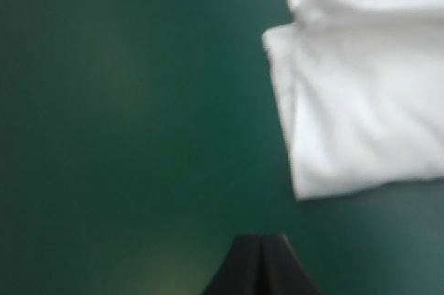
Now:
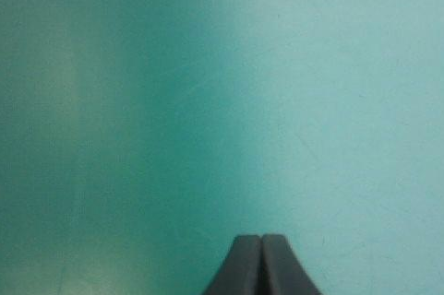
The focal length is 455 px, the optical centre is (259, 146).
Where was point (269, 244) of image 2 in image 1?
on the gripper
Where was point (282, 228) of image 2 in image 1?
out of view
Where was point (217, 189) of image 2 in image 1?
out of view
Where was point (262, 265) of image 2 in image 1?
on the gripper
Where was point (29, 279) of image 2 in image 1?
out of view
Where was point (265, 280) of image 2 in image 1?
on the gripper
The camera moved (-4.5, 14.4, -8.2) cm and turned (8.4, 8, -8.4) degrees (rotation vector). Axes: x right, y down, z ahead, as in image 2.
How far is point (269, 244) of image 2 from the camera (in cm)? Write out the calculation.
Same point in image 1: it moves with the camera, so can't triangulate
Estimated depth ≈ 10.8 cm
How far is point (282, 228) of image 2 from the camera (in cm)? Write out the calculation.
Same point in image 1: out of view, so can't triangulate
Estimated depth ≈ 38.3 cm
